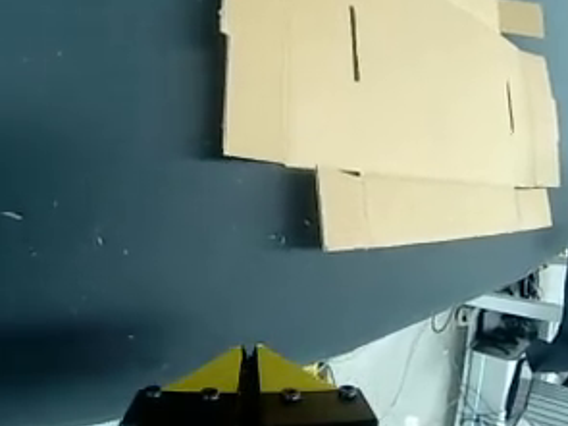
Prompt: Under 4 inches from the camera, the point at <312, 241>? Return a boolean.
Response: False

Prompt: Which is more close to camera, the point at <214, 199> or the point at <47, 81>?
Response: The point at <47, 81>

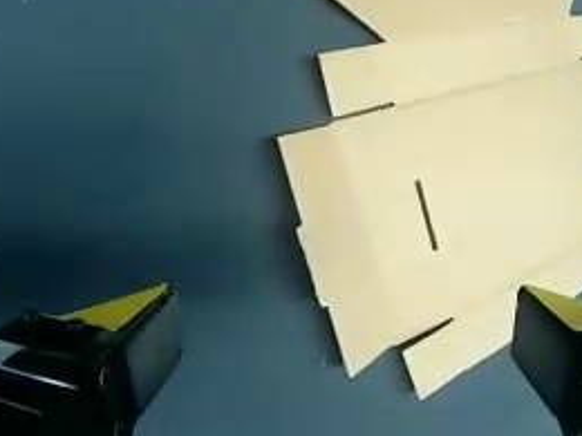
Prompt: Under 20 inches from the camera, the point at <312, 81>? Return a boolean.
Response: True

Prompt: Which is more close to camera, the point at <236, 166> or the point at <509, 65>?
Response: The point at <236, 166>

